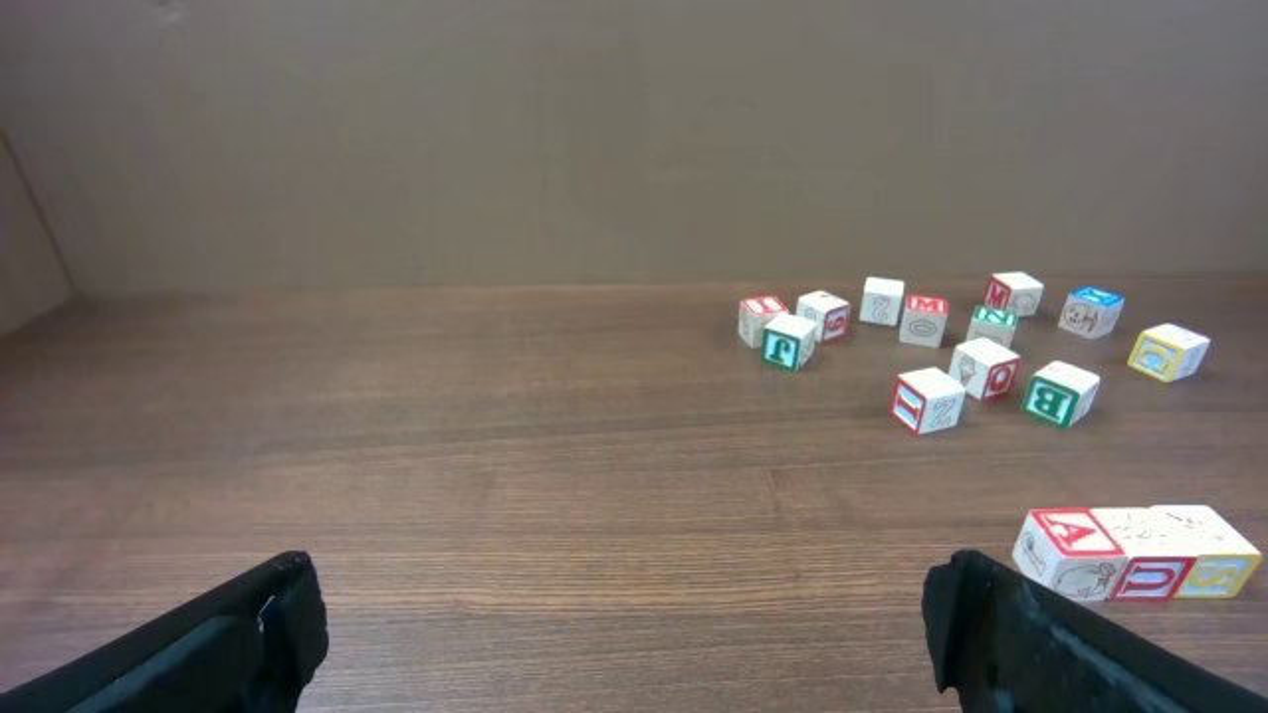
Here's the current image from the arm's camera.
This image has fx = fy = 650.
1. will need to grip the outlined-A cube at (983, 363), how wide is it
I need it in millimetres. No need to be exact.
Roughly 41 mm
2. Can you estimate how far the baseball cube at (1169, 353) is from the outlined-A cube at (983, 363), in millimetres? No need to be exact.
Roughly 149 mm
